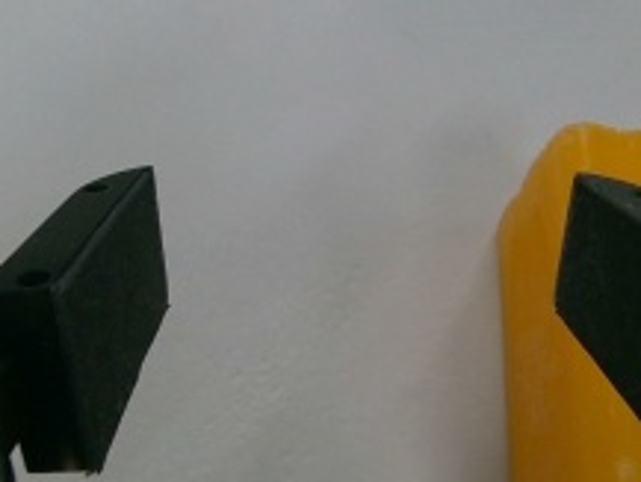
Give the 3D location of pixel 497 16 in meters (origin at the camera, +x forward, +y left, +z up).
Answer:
(0.239, -0.066, 0.084)

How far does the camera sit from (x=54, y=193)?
21.4 cm

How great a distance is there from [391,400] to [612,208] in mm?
113

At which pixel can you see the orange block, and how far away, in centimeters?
(580, 465), 13.0 centimeters

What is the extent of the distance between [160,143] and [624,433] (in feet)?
0.542

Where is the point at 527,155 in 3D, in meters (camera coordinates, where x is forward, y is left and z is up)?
(0.219, -0.071, 0.029)

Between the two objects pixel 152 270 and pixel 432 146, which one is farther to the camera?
pixel 432 146

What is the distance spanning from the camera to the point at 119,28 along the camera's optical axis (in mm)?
237

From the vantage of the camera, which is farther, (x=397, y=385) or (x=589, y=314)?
(x=397, y=385)

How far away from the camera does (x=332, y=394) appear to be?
191mm

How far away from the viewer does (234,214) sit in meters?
0.211

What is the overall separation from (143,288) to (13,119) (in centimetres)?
15.8

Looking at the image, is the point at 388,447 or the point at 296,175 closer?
the point at 388,447

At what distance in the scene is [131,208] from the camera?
0.094 metres

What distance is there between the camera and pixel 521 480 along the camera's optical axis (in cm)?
17.0

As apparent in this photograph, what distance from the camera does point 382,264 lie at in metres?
0.206

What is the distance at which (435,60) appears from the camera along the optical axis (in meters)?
0.232

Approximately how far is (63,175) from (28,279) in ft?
0.504
